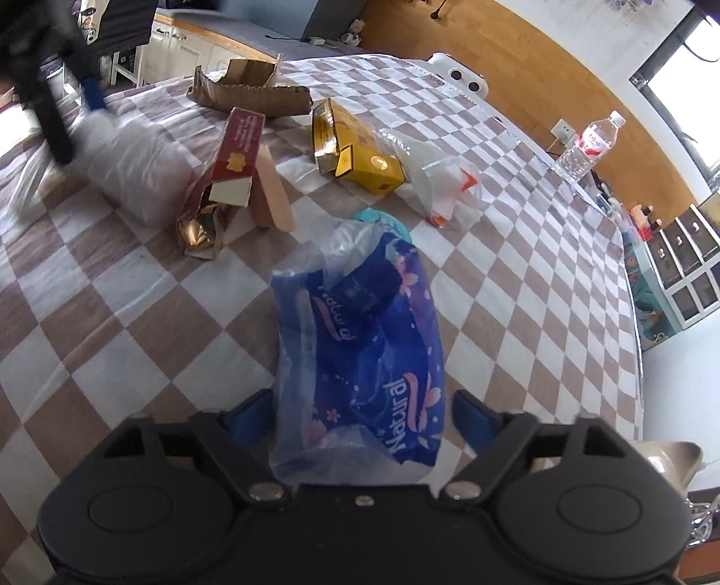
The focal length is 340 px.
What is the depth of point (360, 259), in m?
0.140
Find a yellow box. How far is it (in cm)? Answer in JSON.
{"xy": [346, 147], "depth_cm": 24.0}
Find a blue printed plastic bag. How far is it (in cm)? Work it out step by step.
Position in the image: (361, 376)
Opposite edges: (279, 352), (442, 353)
Apparent size = √((442 - 279)² + (353 - 352)²) = 163 px
Physical size ≈ 6.8 cm
Depth = focal length × physical size / apparent size = 340 × 6.8 / 163 = 14.2 cm
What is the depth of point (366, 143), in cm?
26.4
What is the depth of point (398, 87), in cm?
45.9
